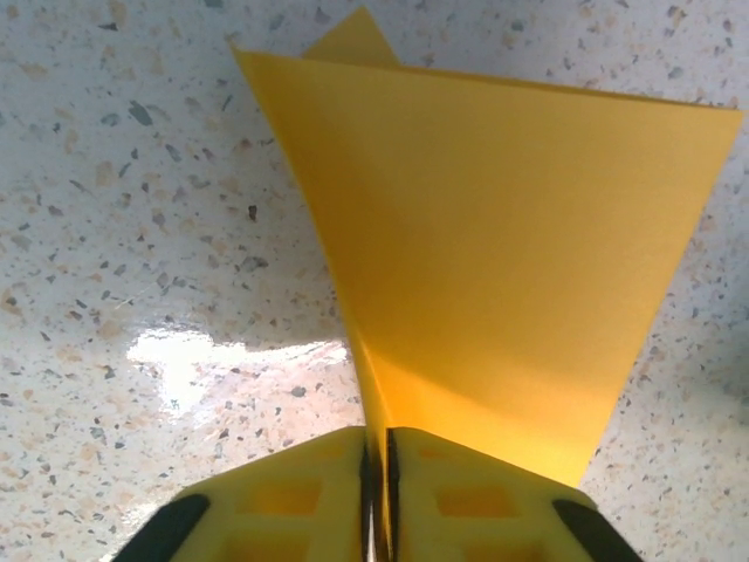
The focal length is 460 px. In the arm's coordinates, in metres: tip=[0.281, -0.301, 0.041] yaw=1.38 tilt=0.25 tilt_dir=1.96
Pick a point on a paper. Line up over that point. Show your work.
Paper: at (506, 223)
Going straight down, the gripper lands at: (357, 374)
Error right in the picture ≈ 0.037 m
Error up in the picture ≈ 0.039 m
Picture right, in the arm's axes = (cos(yaw), sin(yaw)) = (cos(1.38), sin(1.38)) = (0.190, 0.982)
Picture up, in the arm's axes = (-sin(yaw), cos(yaw)) = (-0.982, 0.190)
Move = error right × picture right + error up × picture up = 0.037 × (0.190, 0.982) + 0.039 × (-0.982, 0.190) = (-0.031, 0.044) m
Target = tip + move = (0.281, -0.301) + (-0.031, 0.044) = (0.250, -0.257) m
Distance to move = √((-0.031)² + 0.044²) = 0.054 m
Lined up before moving (within 0.02 m)? 0.054 ≥ 0.02, so no
